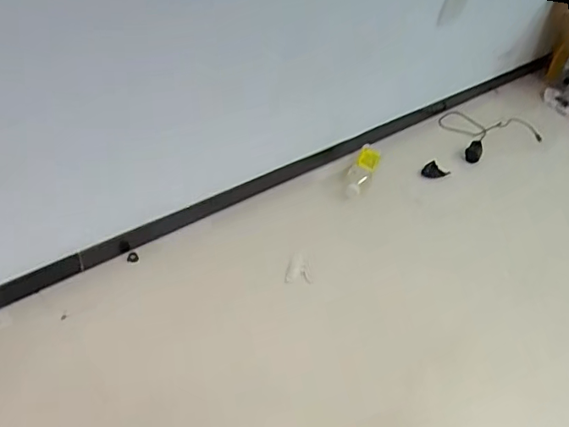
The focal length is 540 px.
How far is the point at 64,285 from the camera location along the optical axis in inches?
38.07

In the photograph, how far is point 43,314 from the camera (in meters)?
0.922

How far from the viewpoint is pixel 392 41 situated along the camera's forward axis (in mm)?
1127

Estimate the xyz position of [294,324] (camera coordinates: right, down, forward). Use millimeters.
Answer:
(19, 215, 1035)

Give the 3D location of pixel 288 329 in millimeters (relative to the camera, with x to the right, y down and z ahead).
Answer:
(7, 224, 1032)

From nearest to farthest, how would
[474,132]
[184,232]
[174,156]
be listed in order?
[174,156]
[184,232]
[474,132]

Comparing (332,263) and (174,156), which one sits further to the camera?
(332,263)

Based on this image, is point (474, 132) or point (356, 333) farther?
point (474, 132)

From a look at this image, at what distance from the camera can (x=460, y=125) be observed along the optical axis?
1486 mm

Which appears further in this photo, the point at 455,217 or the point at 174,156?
the point at 455,217

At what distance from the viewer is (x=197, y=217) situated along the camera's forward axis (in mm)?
1129

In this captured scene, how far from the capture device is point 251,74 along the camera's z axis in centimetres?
80.9

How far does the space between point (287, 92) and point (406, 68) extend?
399mm

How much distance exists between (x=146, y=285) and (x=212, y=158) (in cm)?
27.2

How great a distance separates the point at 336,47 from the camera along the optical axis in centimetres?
97.2

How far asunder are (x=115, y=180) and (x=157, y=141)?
135 mm

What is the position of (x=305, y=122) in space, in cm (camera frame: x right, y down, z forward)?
(4.3, -19.1, 112.3)

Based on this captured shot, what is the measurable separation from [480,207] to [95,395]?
3.017 ft

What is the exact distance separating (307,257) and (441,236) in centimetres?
30.9

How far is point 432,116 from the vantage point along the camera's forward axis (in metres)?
1.485

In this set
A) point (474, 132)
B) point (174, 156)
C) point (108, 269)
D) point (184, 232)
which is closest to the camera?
point (174, 156)

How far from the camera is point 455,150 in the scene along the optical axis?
4.693 ft

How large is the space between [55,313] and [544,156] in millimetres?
1301
